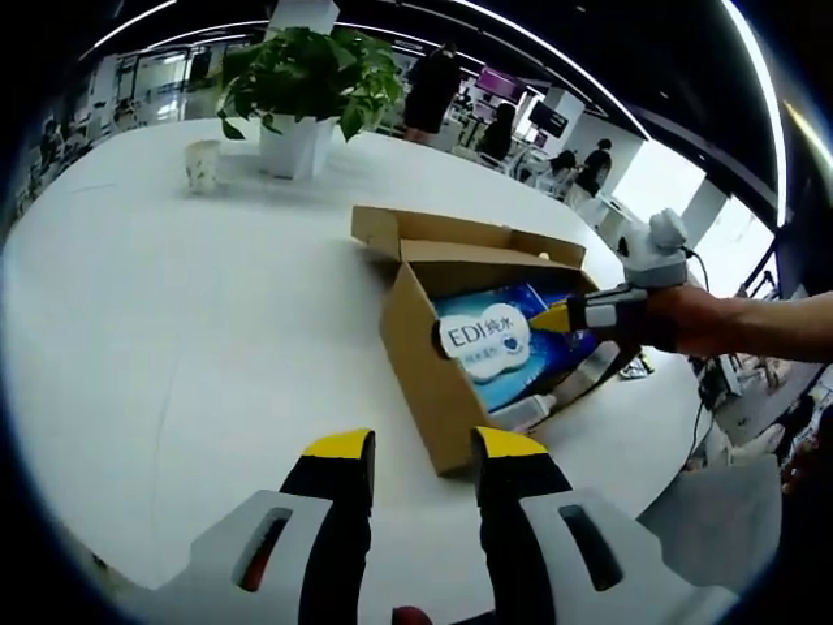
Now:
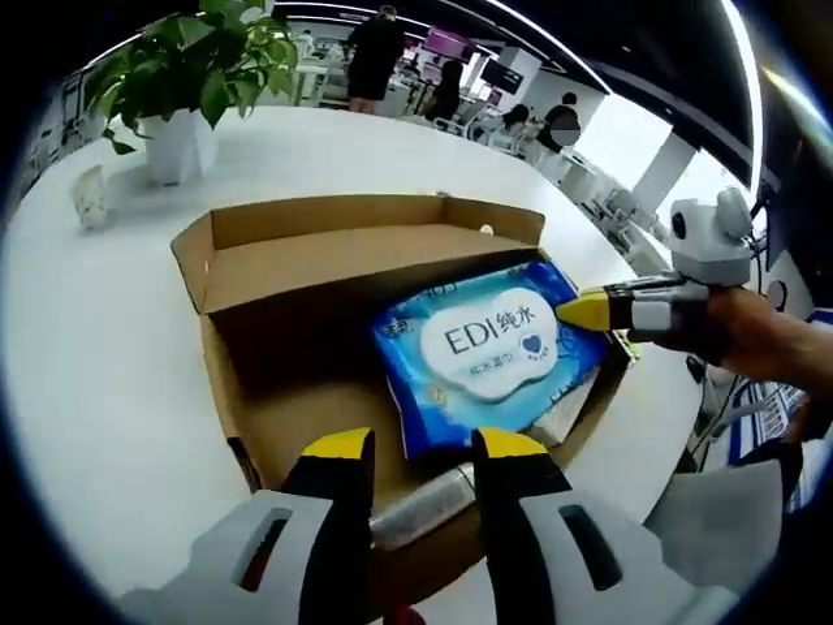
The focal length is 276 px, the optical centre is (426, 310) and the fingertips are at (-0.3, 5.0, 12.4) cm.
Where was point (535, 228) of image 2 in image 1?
[579, 257]
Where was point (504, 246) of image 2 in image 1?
[558, 265]
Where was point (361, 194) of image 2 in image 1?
[458, 218]
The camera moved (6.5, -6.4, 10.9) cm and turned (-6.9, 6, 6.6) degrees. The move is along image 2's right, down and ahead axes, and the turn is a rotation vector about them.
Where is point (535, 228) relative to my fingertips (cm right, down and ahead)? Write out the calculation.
In image 1: (579, 257)
Lens distortion: too large to triangulate
Depth by eye ~ 27.1 cm
Right of the camera ~ 11.7 cm
Down from the camera ~ -8.8 cm
Offset = (right, down, depth) - fingertips = (11.7, -8.8, 27.1) - (-0.3, 5.0, 12.4) = (12.0, -13.8, 14.7) cm
Between the fingers? no
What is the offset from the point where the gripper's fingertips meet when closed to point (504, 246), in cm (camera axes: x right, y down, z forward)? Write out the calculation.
In image 1: (558, 265)
Lens distortion: too large to triangulate
Depth by eye ~ 24.7 cm
Right of the camera ~ 7.3 cm
Down from the camera ~ -6.0 cm
Offset = (right, down, depth) - fingertips = (7.3, -6.0, 24.7) - (-0.3, 5.0, 12.4) = (7.6, -11.0, 12.3) cm
Between the fingers? no
